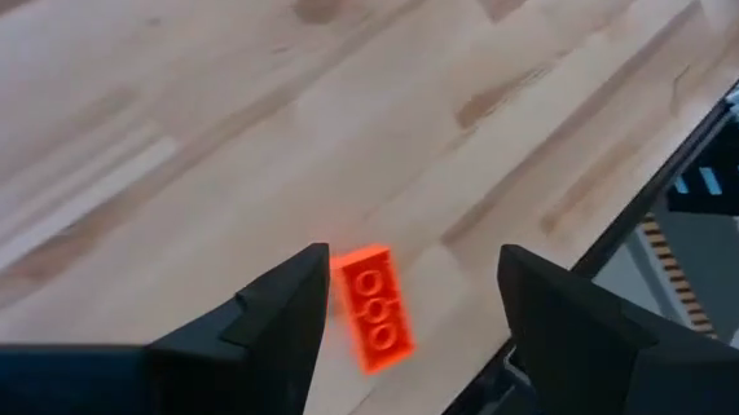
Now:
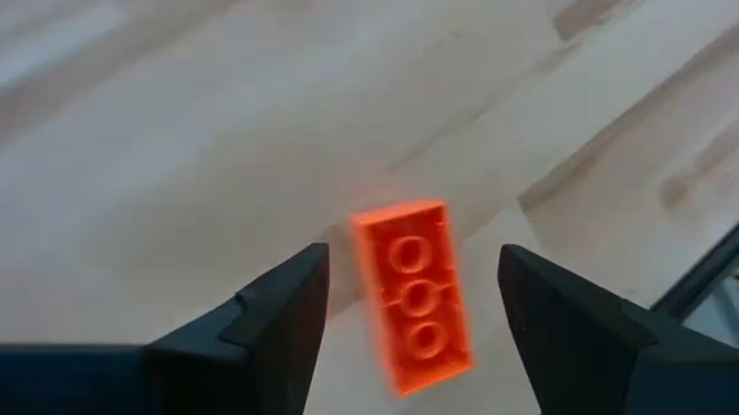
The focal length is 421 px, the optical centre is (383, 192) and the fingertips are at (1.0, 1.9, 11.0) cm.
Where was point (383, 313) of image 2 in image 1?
[354, 322]
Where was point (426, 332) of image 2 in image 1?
[383, 332]
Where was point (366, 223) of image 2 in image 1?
[339, 265]
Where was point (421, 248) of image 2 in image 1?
[375, 278]
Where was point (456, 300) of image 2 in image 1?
[401, 310]
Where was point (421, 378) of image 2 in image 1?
[381, 362]
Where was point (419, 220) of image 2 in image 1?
[373, 260]
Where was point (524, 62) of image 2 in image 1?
[437, 147]
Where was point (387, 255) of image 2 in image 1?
[354, 285]
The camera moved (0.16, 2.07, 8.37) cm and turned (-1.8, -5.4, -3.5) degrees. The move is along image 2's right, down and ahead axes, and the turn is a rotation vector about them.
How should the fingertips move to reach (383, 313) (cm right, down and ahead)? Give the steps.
In image 1: (354, 322)
Lens distortion: small
With the camera's turn undone = (354, 322) rotated by (1.8, 5.4, 3.5) degrees = (386, 307)
Parallax in y = 307 - 313 = -6 px, too small to triangulate
Depth ≈ 14.2 cm
Right of the camera = (x - centre x) × depth / focal length = (383 - 383) × 14.2 / 421 = 0.0 cm
Down from the camera = (y - centre y) × depth / focal length = (313 - 192) × 14.2 / 421 = 4.1 cm
Offset = (right, down, depth) - fingertips = (0.0, 4.1, 14.2) - (1.0, 1.9, 11.0) = (-1.0, 2.2, 3.2) cm
If I closed now, would that point be between the fingertips? no
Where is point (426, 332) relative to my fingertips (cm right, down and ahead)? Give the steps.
In image 1: (383, 332)
Lens distortion: small
With the camera's turn undone = (383, 332) rotated by (1.8, 5.4, 3.5) degrees = (414, 319)
Parallax in y = 319 - 332 = -13 px
Pixels from centre = 319 - 192 = 127 px
Depth = (focal length × move down - pixels from centre × move ahead) / parallax = (421 × 2.07 - 127 × 8.37) / (-13) = (871.47 - 1062.99) / (-13) = -191.52 / (-13) = 14.7 cm
Right of the camera = (x - centre x) × depth / focal length = (426 - 383) × 14.7 / 421 = 1.5 cm
Down from the camera = (y - centre y) × depth / focal length = (332 - 192) × 14.7 / 421 = 4.9 cm
Offset = (right, down, depth) - fingertips = (1.5, 4.9, 14.7) - (1.0, 1.9, 11.0) = (0.5, 3.0, 3.7) cm
If I closed now, would that point be between the fingertips? no
